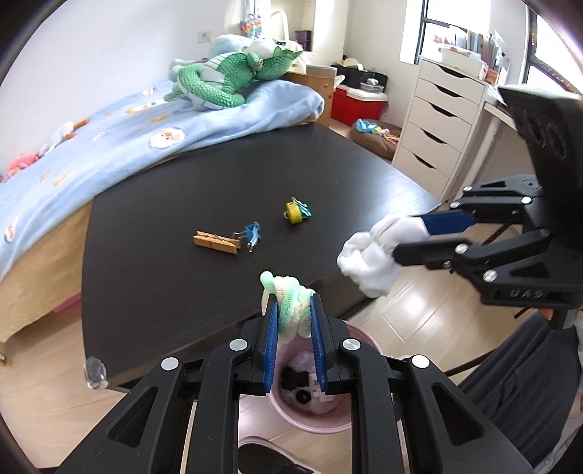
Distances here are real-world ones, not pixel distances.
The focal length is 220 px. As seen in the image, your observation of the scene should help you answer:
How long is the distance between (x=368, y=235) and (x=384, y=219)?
1.8 centimetres

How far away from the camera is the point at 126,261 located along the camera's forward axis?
239 mm

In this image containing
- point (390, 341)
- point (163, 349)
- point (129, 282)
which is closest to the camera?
point (163, 349)

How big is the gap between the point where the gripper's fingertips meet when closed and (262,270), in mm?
119

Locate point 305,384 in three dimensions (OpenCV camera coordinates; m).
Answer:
(0.026, 0.319, 0.455)

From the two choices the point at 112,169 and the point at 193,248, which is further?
the point at 112,169

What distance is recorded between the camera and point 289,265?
25.0 cm

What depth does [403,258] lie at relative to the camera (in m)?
0.137

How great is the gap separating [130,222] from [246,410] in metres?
0.486

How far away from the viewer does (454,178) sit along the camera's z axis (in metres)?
0.829

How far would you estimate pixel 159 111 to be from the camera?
0.633m

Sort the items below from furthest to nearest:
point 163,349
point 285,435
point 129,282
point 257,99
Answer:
point 257,99 → point 285,435 → point 129,282 → point 163,349

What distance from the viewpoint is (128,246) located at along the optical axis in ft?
0.839

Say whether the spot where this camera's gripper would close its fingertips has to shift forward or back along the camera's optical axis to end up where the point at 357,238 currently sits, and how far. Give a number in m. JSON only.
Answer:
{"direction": "forward", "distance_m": 0.025}

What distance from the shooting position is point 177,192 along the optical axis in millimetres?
333

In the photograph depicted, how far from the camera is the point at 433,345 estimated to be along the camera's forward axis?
1.778 feet

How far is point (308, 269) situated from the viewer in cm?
24.7

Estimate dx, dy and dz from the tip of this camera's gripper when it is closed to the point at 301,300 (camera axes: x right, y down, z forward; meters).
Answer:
(0.004, -0.008, -0.017)

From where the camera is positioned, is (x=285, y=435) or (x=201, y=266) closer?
(x=201, y=266)

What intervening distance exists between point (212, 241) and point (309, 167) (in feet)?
0.747

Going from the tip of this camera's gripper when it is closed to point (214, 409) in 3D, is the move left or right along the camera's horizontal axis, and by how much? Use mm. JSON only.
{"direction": "left", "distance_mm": 22}

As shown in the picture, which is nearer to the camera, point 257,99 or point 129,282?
point 129,282

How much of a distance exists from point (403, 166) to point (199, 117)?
1026mm

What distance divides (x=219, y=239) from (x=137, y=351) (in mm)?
161

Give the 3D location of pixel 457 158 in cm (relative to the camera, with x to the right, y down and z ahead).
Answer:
(73.8, -40.2, 75.6)

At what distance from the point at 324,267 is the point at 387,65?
1853mm

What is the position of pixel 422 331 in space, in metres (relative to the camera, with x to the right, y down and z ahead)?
(0.393, 0.258, 0.574)
